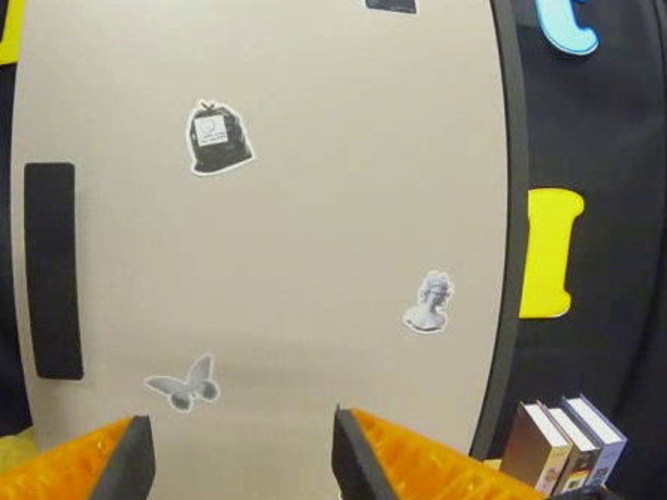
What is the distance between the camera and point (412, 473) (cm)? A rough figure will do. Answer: 11 cm
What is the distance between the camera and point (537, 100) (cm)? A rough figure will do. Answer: 81 cm
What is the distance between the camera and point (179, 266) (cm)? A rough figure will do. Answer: 29 cm
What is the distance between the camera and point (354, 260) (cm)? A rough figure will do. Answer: 31 cm
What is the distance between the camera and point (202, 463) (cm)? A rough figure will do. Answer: 31 cm
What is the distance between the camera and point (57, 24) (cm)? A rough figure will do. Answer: 25 cm
